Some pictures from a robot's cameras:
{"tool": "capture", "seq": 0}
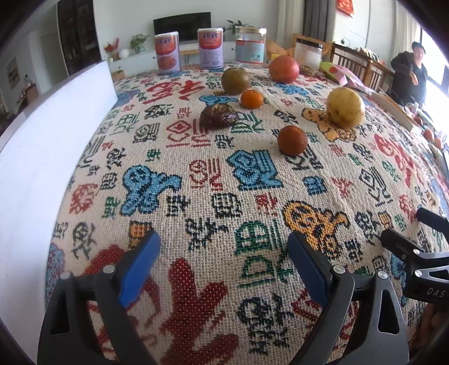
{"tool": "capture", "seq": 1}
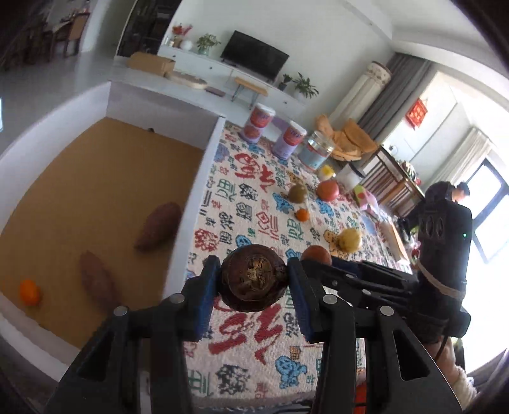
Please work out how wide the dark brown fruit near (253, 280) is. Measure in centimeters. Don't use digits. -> four centimetres
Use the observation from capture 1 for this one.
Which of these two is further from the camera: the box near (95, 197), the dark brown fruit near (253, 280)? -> the box
